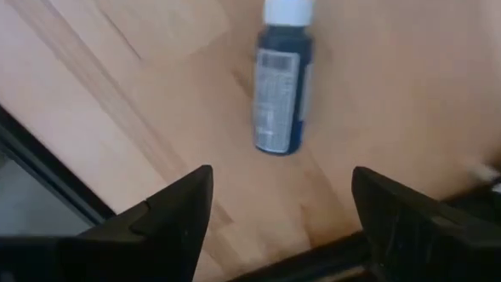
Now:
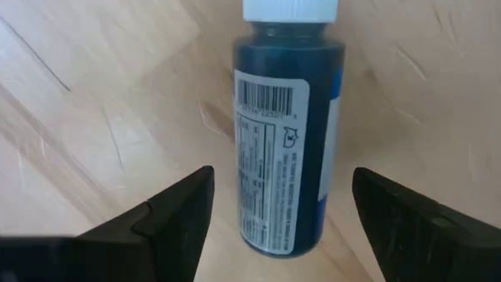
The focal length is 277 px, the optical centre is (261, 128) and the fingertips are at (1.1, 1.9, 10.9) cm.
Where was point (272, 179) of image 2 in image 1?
[277, 107]
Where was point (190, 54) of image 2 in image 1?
[225, 40]
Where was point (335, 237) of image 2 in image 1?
[308, 158]
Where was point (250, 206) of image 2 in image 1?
[263, 124]
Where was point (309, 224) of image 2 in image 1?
[294, 135]
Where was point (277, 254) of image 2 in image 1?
[278, 154]
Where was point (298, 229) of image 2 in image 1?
[290, 139]
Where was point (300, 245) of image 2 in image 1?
[291, 149]
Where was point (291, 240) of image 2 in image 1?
[286, 144]
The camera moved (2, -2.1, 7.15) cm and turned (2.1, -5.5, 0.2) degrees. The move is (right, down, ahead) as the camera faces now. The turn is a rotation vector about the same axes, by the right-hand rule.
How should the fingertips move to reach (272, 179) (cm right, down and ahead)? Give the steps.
Match in image 1: (277, 107)
Lens distortion: small
Without the rotation = (277, 107) rotated by (-2.1, 5.5, -0.2) degrees = (304, 117)
Parallax in y = 117 − 179 = -62 px
Pixels from centre = 117 − 128 = -11 px
Depth = (focal length × move down − pixels from centre × move ahead) ÷ parallax = (277 × (-2.1) − (-11) × 7.15) ÷ (-62) = (-581.7 − (-78.65)) ÷ (-62) = -503.05 ÷ (-62) = 8.1 cm
Right of the camera = (x − centre x) × depth ÷ focal length = (272 − 261) × 8.1 ÷ 277 = 0.3 cm
Down from the camera = (y − centre y) × depth ÷ focal length = (179 − 128) × 8.1 ÷ 277 = 1.5 cm
From the fingertips = (right, down, depth) − fingertips = (0.3, 1.5, 8.1) − (1.1, 1.9, 10.9) = (-0.8, -0.4, -2.8) cm
Between the fingers? maybe
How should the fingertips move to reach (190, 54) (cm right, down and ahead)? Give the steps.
Match in image 1: (225, 40)
Lens distortion: small
Without the rotation = (225, 40) rotated by (-2.1, 5.5, -0.2) degrees = (252, 52)
Parallax in x = 252 − 190 = 62 px
Pixels from centre = 252 − 261 = -9 px
Depth = (focal length × move right − pixels from centre × move ahead) ÷ parallax = (277 × 2 − (-9) × 7.15) ÷ 62 = (554 − (-64.35)) ÷ 62 = 618.35 ÷ 62 = 10.0 cm
Right of the camera = (x − centre x) × depth ÷ focal length = (190 − 261) × 10.0 ÷ 277 = -2.6 cm
Down from the camera = (y − centre y) × depth ÷ focal length = (54 − 128) × 10.0 ÷ 277 = -2.7 cm
From the fingertips = (right, down, depth) − fingertips = (-2.6, -2.7, 10.0) − (1.1, 1.9, 10.9) = (-3.7, -4.6, -0.9) cm
Between the fingers? no
